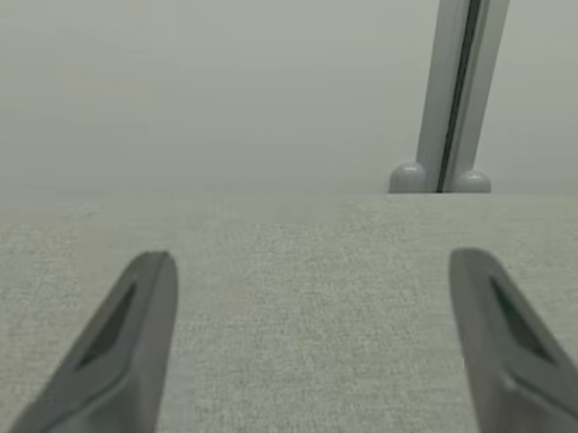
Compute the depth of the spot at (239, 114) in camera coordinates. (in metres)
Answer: It's about 0.711 metres away.
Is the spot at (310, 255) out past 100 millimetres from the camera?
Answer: yes
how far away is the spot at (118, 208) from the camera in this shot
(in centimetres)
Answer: Looks like 39.9 centimetres.
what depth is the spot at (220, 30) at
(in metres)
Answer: I'd estimate 0.665 metres.
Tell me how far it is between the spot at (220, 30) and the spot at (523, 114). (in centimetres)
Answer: 32.3 centimetres
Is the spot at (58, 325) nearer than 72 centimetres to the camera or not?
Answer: yes
